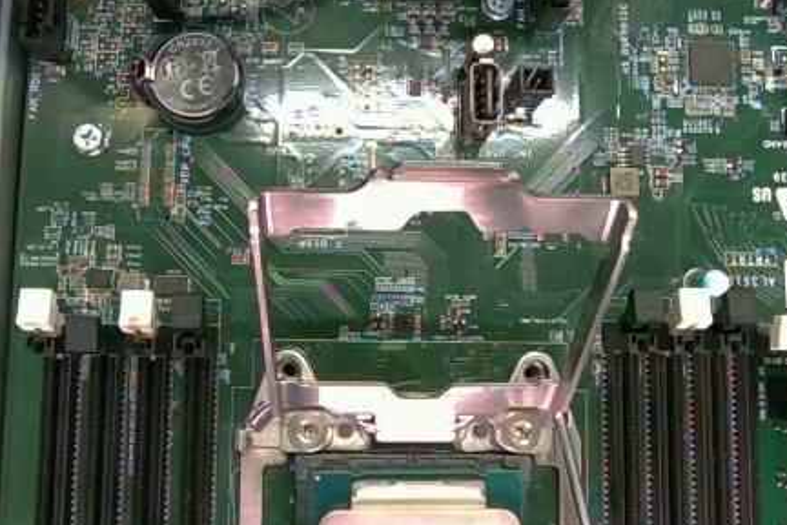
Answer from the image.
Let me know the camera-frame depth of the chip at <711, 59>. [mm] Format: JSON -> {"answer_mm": 174}
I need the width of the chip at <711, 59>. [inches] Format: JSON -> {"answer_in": 0.4}
